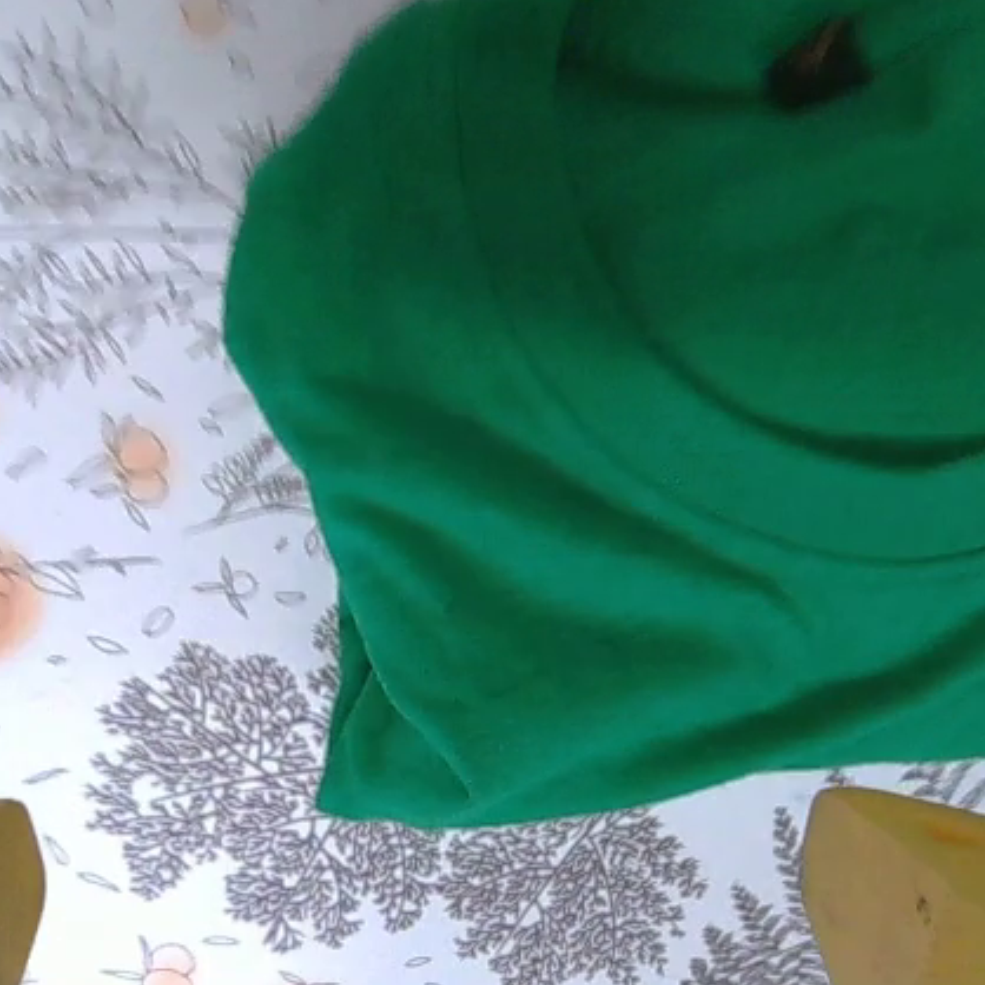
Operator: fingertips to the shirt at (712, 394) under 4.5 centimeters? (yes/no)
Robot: no
